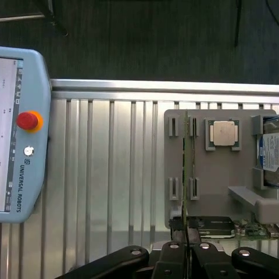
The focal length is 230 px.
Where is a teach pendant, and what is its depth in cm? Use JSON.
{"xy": [10, 134], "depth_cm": 38.4}
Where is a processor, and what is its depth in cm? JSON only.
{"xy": [225, 134], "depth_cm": 40.5}
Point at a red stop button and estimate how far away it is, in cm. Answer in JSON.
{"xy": [28, 121], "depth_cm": 36.3}
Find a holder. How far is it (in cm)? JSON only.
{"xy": [220, 181], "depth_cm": 41.7}
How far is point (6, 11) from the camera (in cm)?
124.4
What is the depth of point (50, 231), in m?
0.41
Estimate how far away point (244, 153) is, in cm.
41.9
